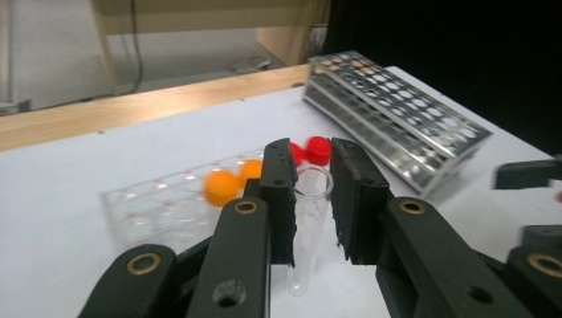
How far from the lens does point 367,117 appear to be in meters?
0.39

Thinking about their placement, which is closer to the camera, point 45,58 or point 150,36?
point 45,58

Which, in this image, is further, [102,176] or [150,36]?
[150,36]

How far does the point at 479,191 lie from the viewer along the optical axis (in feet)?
1.26

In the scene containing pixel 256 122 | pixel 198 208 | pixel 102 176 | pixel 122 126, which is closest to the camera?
pixel 198 208

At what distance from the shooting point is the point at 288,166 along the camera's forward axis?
0.09m

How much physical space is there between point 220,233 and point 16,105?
5.991 feet

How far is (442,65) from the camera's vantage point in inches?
43.06

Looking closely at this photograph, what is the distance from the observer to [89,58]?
1.78m

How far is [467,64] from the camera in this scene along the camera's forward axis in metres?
1.01

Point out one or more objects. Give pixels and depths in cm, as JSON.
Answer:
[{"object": "metal test-tube rack", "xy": [398, 113], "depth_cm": 35.7}]

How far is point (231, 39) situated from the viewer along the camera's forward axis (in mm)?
2336

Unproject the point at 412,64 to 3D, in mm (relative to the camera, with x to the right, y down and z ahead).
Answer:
(552, -398, 1199)

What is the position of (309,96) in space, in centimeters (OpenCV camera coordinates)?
(4.6, -10.1, 46.3)

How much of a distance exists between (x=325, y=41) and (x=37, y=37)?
187.0 cm

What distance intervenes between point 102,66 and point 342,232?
6.753ft

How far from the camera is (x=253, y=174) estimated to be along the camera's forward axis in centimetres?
17.6

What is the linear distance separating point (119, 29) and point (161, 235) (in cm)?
143.7
